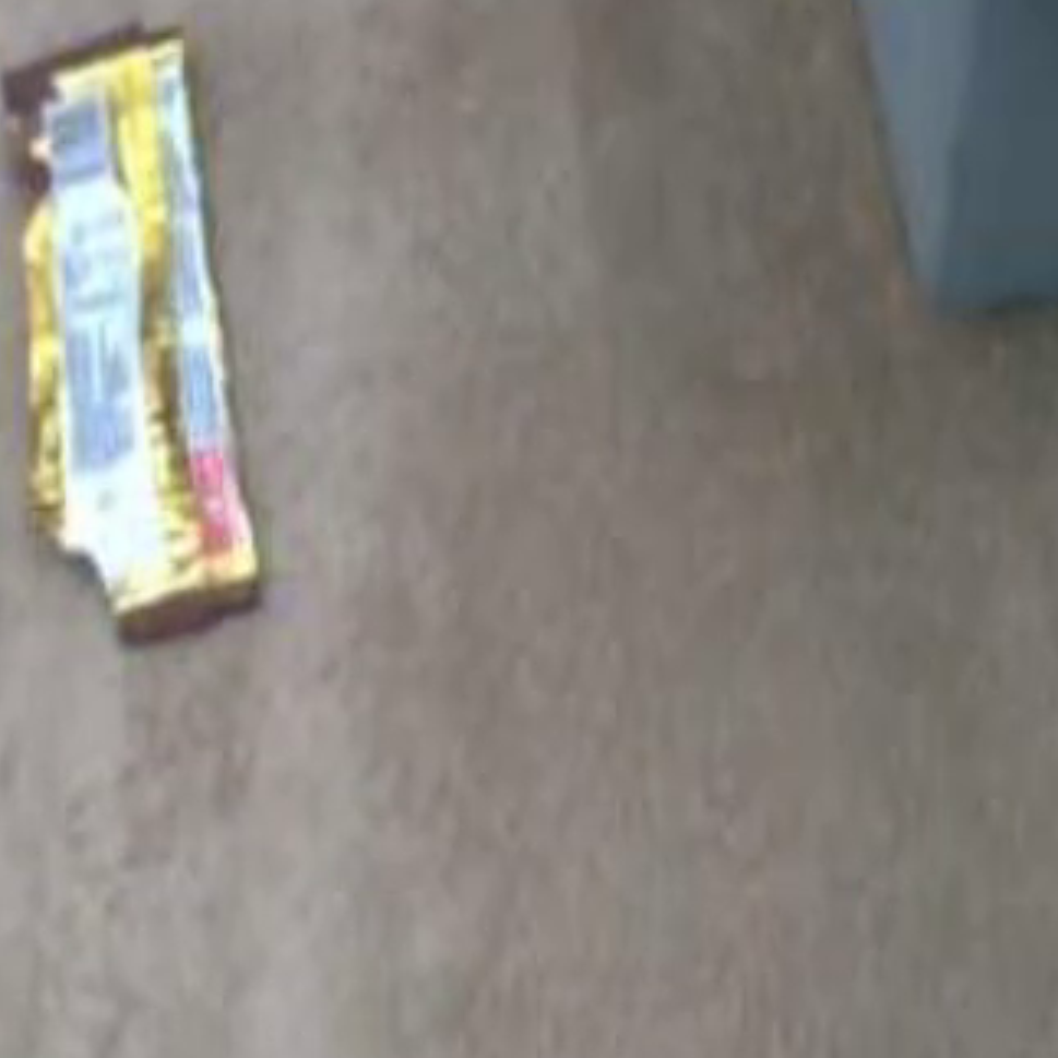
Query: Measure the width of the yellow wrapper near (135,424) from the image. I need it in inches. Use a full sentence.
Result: The width of the yellow wrapper near (135,424) is 2.9 inches.
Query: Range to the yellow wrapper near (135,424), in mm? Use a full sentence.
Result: The camera sees the yellow wrapper near (135,424) at a depth of 586 millimeters.
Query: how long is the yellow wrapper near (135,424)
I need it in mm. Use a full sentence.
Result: Taking its longest dimension, the yellow wrapper near (135,424) measures about 211 millimeters.
